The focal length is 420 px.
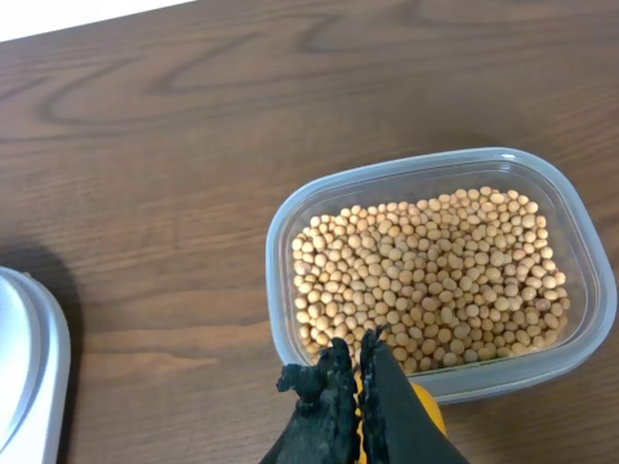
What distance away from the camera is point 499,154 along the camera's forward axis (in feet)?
0.710

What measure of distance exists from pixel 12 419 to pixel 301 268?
7.18 inches

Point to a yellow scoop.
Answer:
(427,413)

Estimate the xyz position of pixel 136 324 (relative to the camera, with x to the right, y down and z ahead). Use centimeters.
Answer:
(-11.6, 6.2, 29.1)

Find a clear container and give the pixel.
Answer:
(583,239)

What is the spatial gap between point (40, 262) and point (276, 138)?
0.198 m

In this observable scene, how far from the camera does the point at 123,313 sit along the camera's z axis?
0.971 feet

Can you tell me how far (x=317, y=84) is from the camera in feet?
1.151

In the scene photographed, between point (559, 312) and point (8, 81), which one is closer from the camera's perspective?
point (559, 312)

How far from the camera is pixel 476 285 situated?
20.8 cm

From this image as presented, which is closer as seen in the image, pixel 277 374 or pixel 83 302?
pixel 277 374

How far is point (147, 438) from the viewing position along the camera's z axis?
0.259 meters

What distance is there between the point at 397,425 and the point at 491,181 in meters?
0.194

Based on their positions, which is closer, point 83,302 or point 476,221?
point 476,221

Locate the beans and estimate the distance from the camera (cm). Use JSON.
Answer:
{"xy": [426, 270], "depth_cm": 21.5}

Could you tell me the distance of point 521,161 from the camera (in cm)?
21.2

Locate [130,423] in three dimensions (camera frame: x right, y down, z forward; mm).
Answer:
(-109, 117, 265)

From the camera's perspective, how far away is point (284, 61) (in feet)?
1.206

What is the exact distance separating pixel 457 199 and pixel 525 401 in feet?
0.402

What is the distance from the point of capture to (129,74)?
392 mm

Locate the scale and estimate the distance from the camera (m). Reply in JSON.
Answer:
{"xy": [13, 361], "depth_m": 0.254}
